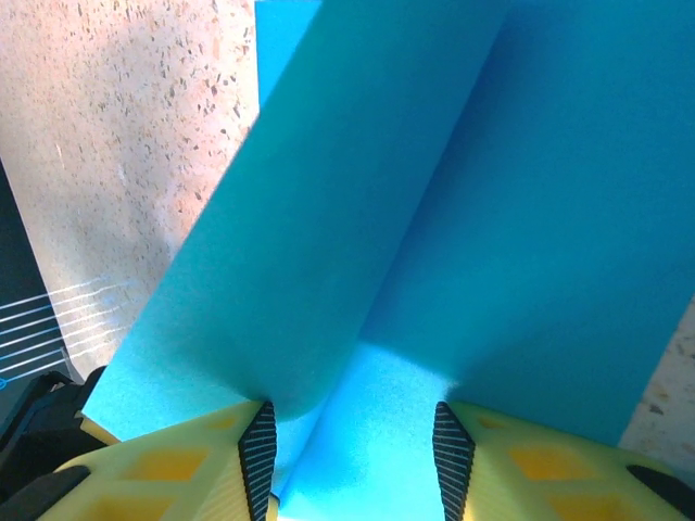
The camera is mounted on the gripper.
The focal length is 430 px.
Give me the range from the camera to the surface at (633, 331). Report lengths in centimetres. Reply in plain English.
From the viewpoint of this photo, the surface at (633, 331) is 6.1 cm away.
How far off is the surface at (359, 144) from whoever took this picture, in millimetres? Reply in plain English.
The surface at (359, 144) has a depth from the camera of 66 mm.
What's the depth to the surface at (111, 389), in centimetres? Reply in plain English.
From where the picture was taken, the surface at (111, 389) is about 9.6 cm away.
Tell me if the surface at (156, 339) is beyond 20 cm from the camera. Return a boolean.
false
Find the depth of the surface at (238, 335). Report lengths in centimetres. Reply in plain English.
Seen from the camera, the surface at (238, 335) lies at a depth of 8.6 cm.
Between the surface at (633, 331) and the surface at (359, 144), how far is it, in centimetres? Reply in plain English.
The distance of the surface at (359, 144) from the surface at (633, 331) is about 4.9 cm.
